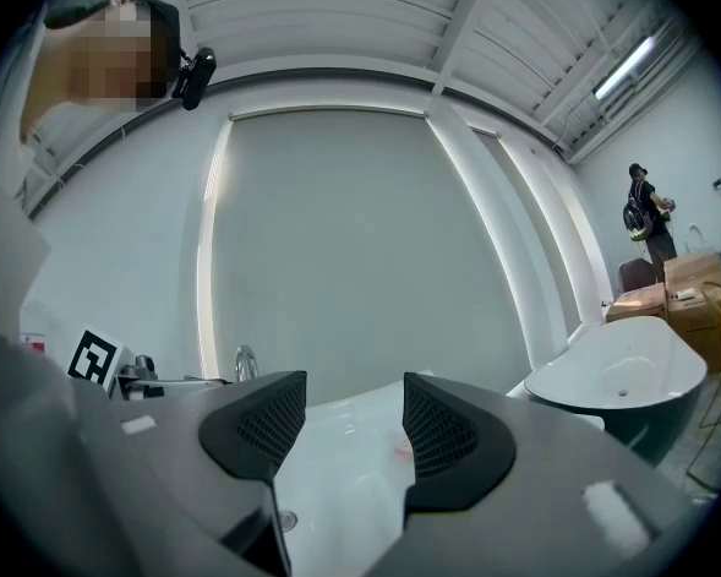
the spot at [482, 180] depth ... 101.0 centimetres
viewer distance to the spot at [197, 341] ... 49.3 centimetres
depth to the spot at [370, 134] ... 103.1 centimetres
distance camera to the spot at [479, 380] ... 74.9 centimetres
